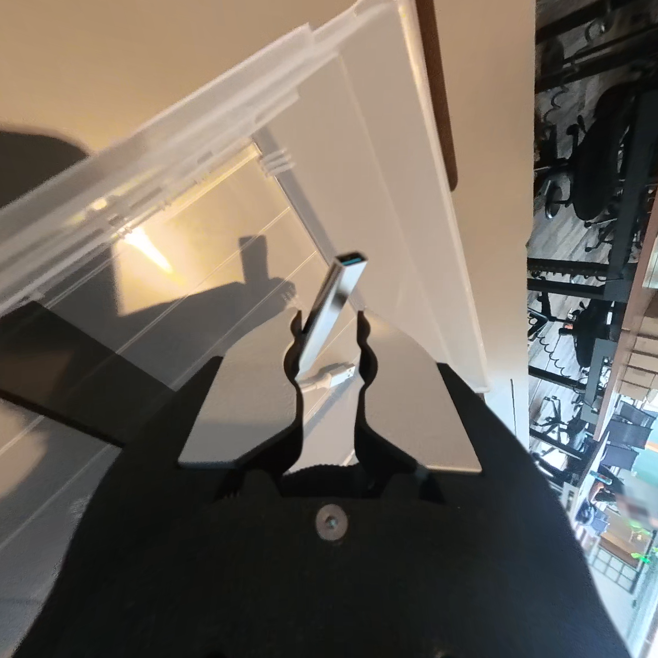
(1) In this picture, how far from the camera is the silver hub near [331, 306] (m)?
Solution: Roughly 0.119 m from the viewpoint.
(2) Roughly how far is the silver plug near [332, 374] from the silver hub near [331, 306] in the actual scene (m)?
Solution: I get 0.123 m.
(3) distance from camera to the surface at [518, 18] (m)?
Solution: It's 0.259 m away.
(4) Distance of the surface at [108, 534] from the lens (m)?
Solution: Roughly 0.050 m from the viewpoint.
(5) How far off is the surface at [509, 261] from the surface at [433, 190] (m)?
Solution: Somewhere around 0.356 m.
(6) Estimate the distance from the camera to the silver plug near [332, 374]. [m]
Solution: It's about 0.232 m away.
